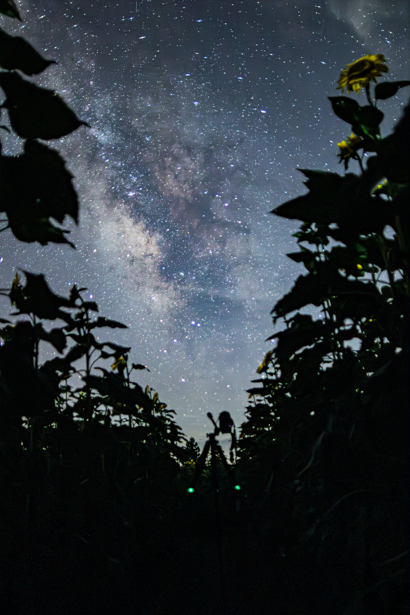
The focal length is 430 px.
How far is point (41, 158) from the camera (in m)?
0.79
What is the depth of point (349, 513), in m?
0.91
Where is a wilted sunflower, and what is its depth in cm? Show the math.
Position in the image: (362, 72)
Edges: (336, 88), (385, 58)
Size in the image = sqrt((385 - 336)**2 + (88 - 58)**2) = 57 px
Actual size ~ 14.4 cm
Distance = focal length * actual size / size in the image = 430 * 14.4 / 57 = 108.6 cm
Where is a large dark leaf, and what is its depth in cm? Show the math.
Position in the image: (339, 203)
Edges: (273, 210), (389, 210)
Size in the image = 389 - 273 = 116 px
Actual size ~ 24.3 cm
Distance = focal length * actual size / size in the image = 430 * 24.3 / 116 = 90.1 cm
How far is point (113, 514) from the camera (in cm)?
128.6
